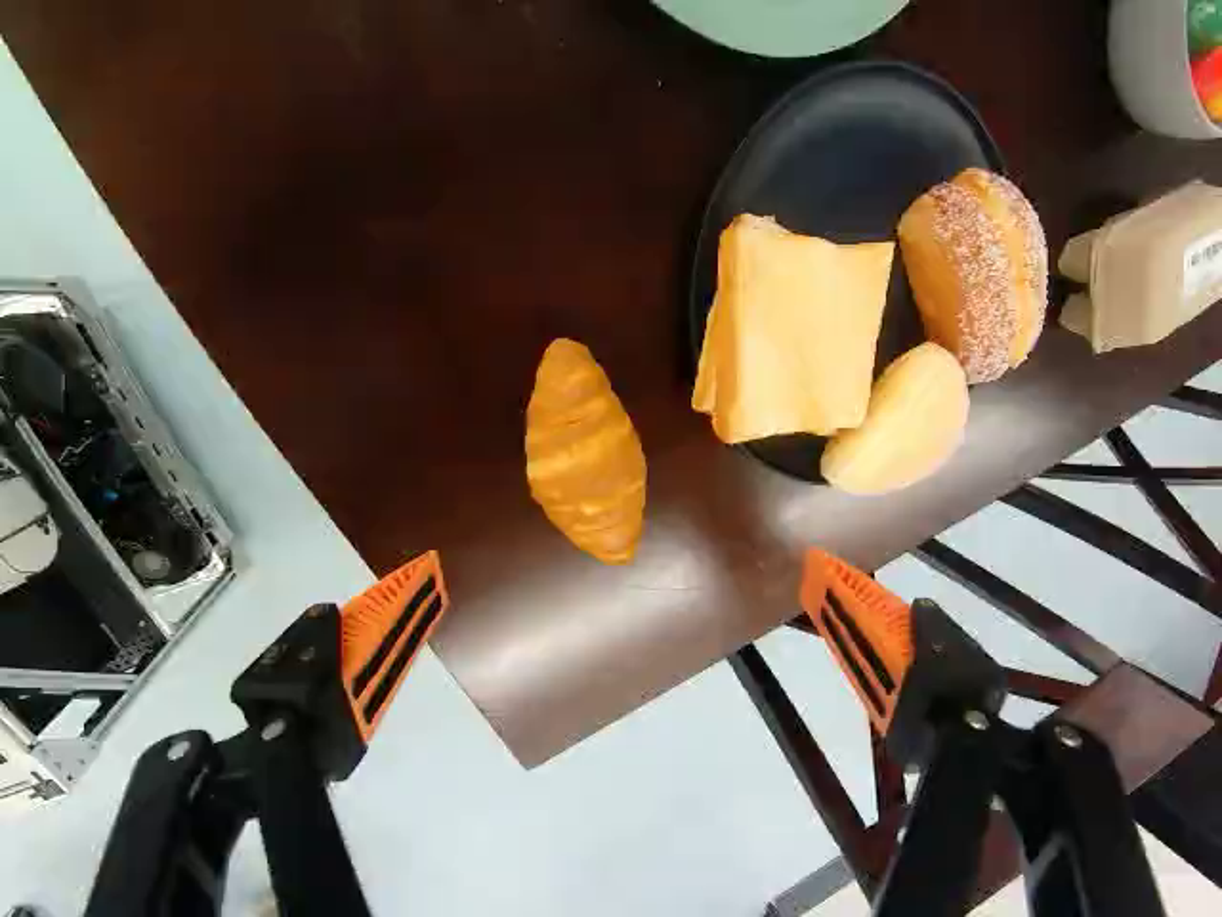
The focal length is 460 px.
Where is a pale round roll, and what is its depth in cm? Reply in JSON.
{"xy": [974, 247], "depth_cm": 26.5}
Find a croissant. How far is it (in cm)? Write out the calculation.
Location: (583, 447)
Opposite edges: (585, 348), (585, 551)
Size in pixels = 551 - 348 = 203 px
Physical size: about 11.8 cm
Distance from the camera = focal length * physical size / size in pixels = 460 * 11.8 / 203 = 26.7 cm
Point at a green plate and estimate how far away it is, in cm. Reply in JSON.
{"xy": [757, 27], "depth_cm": 22.9}
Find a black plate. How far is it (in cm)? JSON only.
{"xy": [871, 132], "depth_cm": 27.1}
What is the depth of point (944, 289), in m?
0.29
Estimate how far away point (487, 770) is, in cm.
133.1
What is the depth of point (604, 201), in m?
0.25
